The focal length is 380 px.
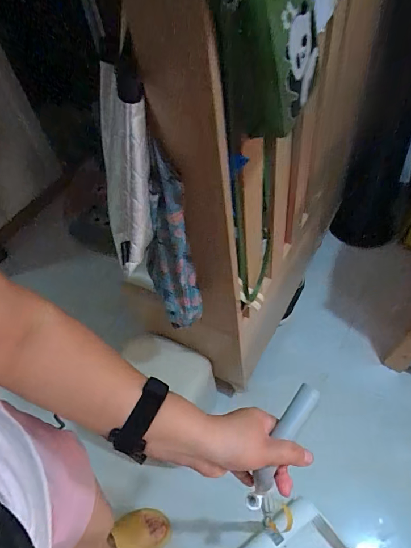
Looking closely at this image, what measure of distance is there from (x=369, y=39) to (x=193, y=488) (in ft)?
4.498

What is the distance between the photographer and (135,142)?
45.4 centimetres

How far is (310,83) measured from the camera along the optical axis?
0.509 metres

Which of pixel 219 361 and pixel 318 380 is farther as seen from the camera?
pixel 318 380

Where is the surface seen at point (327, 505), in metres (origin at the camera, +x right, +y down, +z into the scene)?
(0.399, 0.754, 1.226)

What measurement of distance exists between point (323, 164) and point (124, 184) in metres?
0.854

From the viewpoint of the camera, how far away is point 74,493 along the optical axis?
0.507m

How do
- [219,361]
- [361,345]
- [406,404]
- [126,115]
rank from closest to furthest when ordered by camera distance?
[126,115]
[219,361]
[406,404]
[361,345]

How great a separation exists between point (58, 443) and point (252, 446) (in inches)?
11.99

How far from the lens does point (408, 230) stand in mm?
1473

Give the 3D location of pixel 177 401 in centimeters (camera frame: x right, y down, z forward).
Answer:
(-2.7, 12.4, 36.5)

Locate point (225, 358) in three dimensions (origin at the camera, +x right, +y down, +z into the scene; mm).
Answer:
(54, 235, 1039)

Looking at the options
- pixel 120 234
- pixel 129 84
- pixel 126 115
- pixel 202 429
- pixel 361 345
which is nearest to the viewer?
pixel 202 429

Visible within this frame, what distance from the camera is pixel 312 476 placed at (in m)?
1.293

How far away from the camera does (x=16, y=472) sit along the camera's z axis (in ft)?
1.081

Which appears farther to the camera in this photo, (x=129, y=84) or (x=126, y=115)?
(x=129, y=84)

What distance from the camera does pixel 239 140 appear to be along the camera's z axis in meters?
0.523

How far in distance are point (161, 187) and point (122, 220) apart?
0.081m

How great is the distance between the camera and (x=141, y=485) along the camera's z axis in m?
1.114

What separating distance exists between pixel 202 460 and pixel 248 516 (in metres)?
0.825

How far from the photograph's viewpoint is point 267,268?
2.998ft

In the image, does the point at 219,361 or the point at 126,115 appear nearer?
the point at 126,115

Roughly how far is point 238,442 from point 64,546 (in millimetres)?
321
